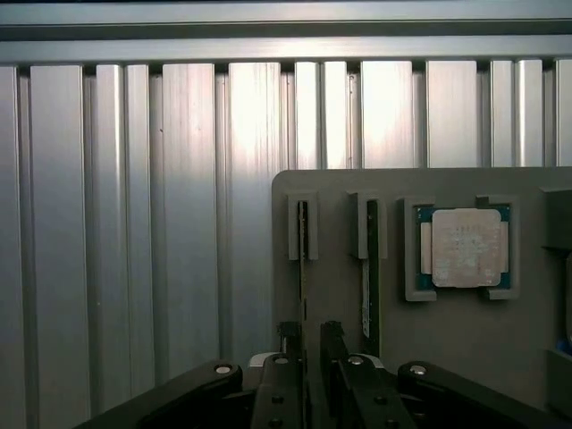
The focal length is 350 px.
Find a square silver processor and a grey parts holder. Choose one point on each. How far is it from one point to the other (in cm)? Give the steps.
Square silver processor: pixel (467, 237), depth ≈ 19.0 cm
Grey parts holder: pixel (492, 335), depth ≈ 20.4 cm
Gap across the image ≈ 6.2 cm
Depth gap = 20.4 - 19.0 = 1.4 cm
Straight-line distance = sqrt(gap across the image^2 + depth gap^2) = sqrt(6.2^2 + 1.4^2) = 6.4 cm
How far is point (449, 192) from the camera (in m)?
0.20
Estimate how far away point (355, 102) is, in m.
0.21
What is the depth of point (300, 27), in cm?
21.2
